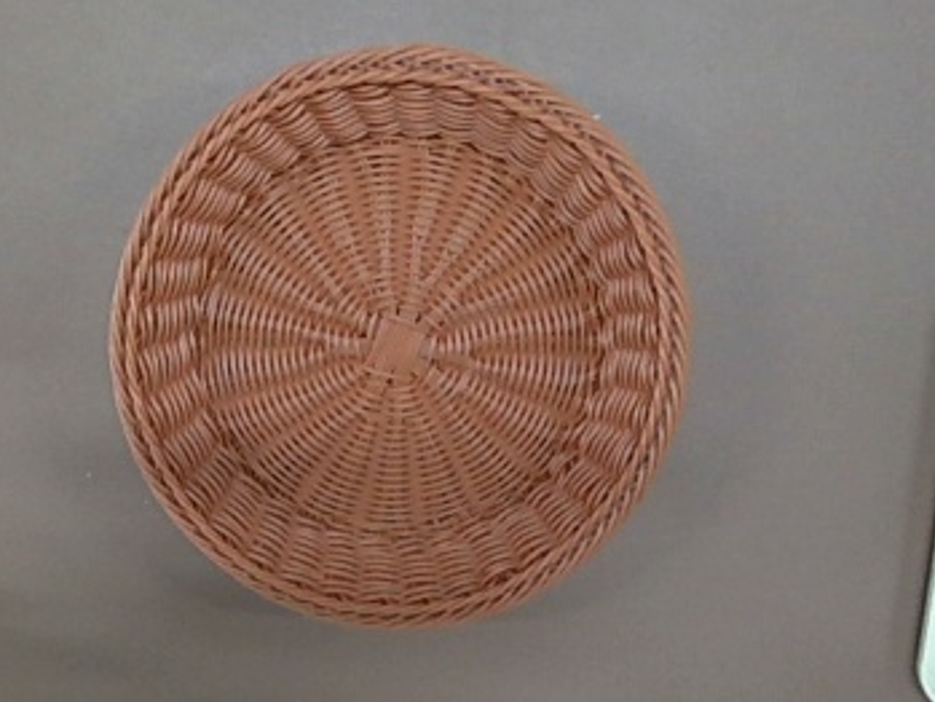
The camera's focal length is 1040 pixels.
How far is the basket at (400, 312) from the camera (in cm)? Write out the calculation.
Actual span ≈ 29.2 cm
Opposite edges: (196, 542), (607, 131)
Span in the image = √((607 − 196)² + (542 − 131)²) = 581 px
Distance from the camera = focal length × actual span ÷ span in the image = 1040 × 29.2 ÷ 581 = 52.3 cm
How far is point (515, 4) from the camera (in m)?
0.534
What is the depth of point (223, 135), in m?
0.500
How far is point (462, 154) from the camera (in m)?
0.539
